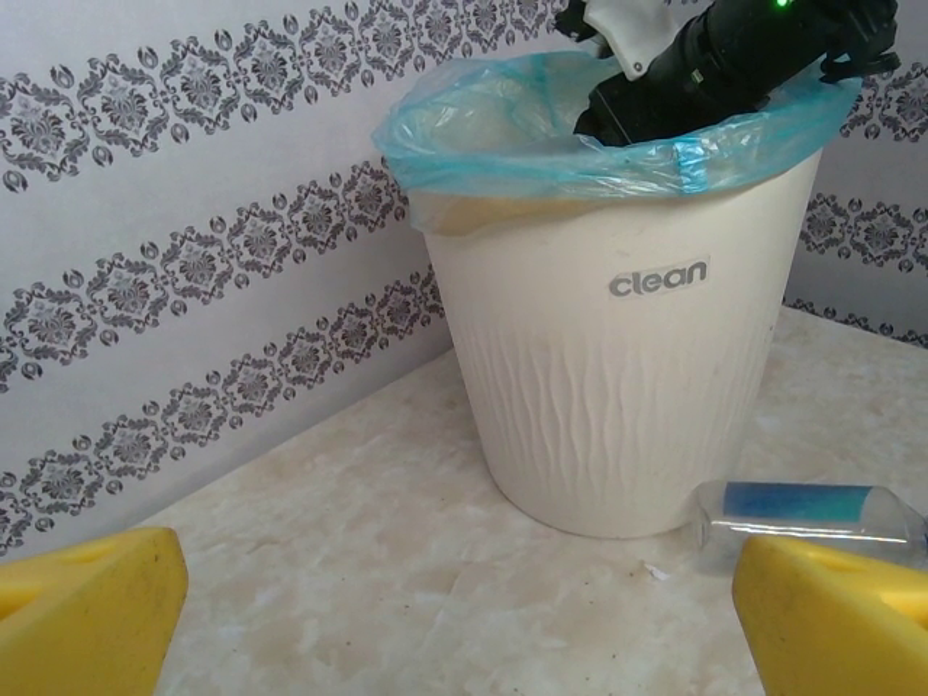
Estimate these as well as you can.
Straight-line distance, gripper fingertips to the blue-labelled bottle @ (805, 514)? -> 363 millimeters
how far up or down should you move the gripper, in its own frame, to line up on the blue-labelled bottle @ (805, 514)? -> 184 millimeters down
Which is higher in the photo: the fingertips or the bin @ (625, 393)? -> the bin @ (625, 393)
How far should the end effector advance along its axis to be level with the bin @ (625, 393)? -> 226 millimeters
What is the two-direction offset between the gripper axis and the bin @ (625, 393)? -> 99 millimeters to the right / 99 millimeters down
